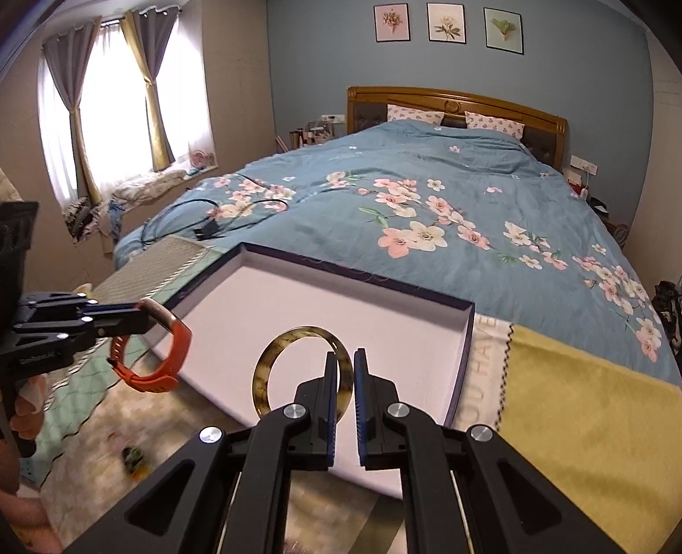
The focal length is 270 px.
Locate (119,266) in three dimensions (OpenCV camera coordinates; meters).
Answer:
(-0.824, -0.056, 0.751)

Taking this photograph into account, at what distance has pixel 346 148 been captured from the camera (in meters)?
1.337

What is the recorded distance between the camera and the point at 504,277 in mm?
435

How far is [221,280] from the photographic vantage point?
1.083 feet

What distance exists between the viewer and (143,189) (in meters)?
1.633

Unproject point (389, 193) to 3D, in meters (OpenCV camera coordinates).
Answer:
(0.124, -0.213, 0.660)

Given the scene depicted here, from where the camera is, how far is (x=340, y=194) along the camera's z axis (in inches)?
25.85

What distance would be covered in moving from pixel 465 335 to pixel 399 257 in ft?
0.827

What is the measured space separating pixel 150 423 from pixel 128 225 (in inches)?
82.55

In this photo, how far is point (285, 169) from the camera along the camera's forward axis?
1.128 meters

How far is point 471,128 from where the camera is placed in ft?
5.037

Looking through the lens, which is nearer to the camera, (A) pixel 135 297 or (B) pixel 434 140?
(A) pixel 135 297

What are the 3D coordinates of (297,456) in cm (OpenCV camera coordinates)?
(-1.2, 4.9, 6.1)

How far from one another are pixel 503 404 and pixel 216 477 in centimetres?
22.3

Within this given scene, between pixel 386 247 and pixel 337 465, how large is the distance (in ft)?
1.277

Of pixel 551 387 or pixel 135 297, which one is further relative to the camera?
pixel 135 297

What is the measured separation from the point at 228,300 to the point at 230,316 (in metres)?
0.029

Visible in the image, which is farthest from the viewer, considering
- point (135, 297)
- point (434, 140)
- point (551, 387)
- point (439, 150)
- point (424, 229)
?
point (434, 140)

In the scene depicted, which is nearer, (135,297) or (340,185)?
(135,297)

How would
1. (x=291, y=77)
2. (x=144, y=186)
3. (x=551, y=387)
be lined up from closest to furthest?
(x=551, y=387)
(x=144, y=186)
(x=291, y=77)

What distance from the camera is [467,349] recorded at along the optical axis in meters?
0.200

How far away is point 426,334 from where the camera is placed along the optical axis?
9.82 inches

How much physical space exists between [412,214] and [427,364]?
0.437m
